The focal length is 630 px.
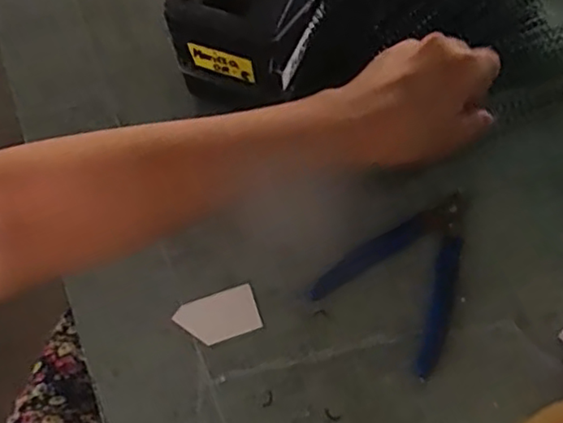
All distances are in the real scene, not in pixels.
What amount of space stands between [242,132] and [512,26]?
250mm

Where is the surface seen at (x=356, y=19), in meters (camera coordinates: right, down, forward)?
(0.052, -0.134, 0.437)

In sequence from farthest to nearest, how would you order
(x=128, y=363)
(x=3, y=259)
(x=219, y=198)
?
(x=128, y=363)
(x=219, y=198)
(x=3, y=259)

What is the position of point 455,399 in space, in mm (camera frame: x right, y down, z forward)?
(100, 108, 359)

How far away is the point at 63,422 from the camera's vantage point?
51.0cm

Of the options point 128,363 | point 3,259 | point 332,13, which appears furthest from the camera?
point 332,13

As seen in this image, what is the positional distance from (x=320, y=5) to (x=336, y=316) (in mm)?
209

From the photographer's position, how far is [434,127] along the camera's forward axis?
360 millimetres

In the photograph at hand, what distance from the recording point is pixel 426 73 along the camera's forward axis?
348mm

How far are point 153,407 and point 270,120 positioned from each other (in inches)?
7.13

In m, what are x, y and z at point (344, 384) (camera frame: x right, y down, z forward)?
(0.037, 0.102, 0.370)

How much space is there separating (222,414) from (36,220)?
0.498 ft

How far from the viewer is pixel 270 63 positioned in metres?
0.388

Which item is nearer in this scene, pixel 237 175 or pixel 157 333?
pixel 237 175

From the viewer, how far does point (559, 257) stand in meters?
0.396

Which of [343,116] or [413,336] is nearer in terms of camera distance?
[343,116]

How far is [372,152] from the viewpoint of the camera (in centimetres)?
35.9

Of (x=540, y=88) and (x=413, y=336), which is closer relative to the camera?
(x=413, y=336)

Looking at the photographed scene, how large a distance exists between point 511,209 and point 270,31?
0.637 ft

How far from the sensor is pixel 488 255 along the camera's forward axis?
1.309 ft

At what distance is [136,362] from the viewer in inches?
15.19

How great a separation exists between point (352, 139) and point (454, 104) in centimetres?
6.3

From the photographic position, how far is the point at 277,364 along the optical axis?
1.236 ft
